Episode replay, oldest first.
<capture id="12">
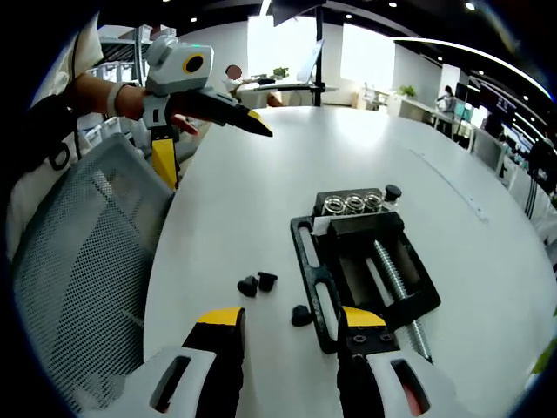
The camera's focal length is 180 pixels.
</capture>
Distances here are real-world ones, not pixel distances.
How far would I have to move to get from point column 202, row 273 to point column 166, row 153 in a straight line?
4.9 inches.
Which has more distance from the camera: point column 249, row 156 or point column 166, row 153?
Point column 249, row 156.
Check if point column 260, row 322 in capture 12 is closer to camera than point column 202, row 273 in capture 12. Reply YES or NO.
YES.
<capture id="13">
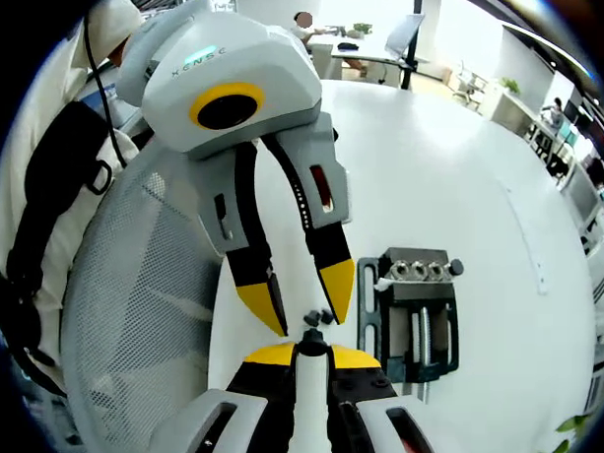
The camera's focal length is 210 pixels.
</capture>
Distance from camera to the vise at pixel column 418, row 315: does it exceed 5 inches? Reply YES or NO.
YES.
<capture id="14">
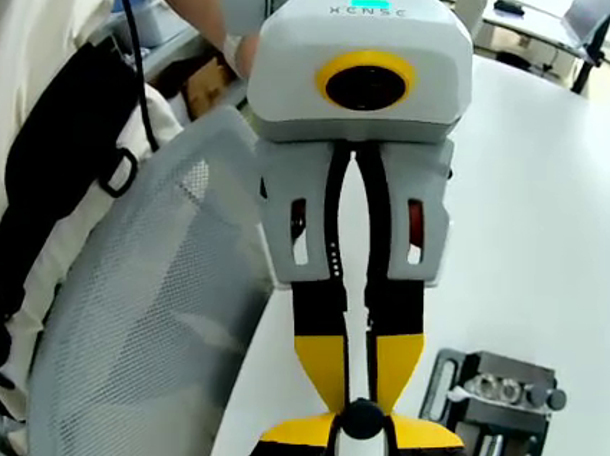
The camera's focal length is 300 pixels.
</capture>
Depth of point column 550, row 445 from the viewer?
6.6 inches.
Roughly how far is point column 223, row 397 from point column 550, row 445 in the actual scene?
14.5 inches.
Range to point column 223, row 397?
12.2 inches.
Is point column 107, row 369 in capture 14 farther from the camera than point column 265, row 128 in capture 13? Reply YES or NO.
YES.
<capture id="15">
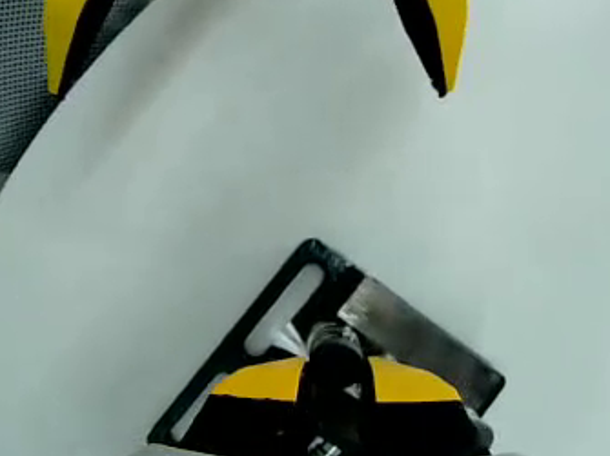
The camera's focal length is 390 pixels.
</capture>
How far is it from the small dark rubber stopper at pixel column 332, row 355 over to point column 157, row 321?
4.3 inches.
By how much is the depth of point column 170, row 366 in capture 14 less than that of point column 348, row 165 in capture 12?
2.2 inches.
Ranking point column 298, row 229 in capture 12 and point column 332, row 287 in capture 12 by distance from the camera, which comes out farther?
Point column 298, row 229 in capture 12.
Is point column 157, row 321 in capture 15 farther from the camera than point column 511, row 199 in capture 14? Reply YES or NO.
NO.
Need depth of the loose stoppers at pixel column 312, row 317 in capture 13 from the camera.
8.2 inches.
